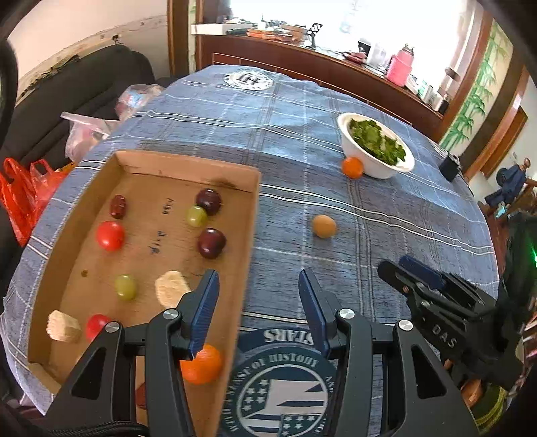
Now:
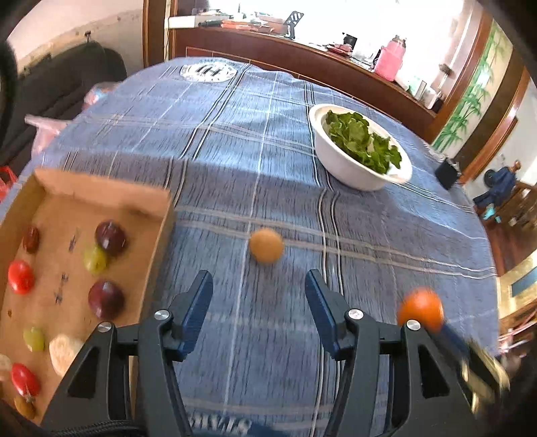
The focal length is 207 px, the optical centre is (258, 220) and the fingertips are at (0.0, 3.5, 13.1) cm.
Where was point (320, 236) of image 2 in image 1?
[350, 207]
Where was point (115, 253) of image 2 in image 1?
[212, 213]
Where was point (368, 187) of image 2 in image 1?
[382, 175]
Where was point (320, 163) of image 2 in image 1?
[346, 157]
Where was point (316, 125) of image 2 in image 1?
[344, 129]
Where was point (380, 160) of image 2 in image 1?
[390, 155]
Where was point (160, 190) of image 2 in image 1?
[252, 168]
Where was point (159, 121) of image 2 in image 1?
[220, 120]
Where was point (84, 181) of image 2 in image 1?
[175, 161]
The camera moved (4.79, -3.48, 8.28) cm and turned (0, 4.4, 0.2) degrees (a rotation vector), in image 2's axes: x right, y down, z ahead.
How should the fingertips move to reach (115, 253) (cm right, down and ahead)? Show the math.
Same point in image 1: (212, 213)
Lens distortion: too large to triangulate
Depth by eye ≈ 13.4 cm
Right of the camera ≈ -11.3 cm
Down from the camera ≈ 2.6 cm
Offset = (right, down, depth) − fingertips = (-11.3, 2.6, 13.4) − (0.0, 3.5, 13.1) = (-11.3, -0.9, 0.3) cm
Would closing now pinch that exact spot? no
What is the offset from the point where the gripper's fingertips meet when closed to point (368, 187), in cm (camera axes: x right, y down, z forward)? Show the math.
Same point in image 1: (382, 175)
Lens distortion: too large to triangulate
Depth by eye ≈ 21.5 cm
Right of the camera ≈ 12.9 cm
Down from the camera ≈ -3.8 cm
Offset = (right, down, depth) − fingertips = (12.9, -3.8, 21.5) − (0.0, 3.5, 13.1) = (12.9, -7.3, 8.4) cm
Would closing now pinch that exact spot? no
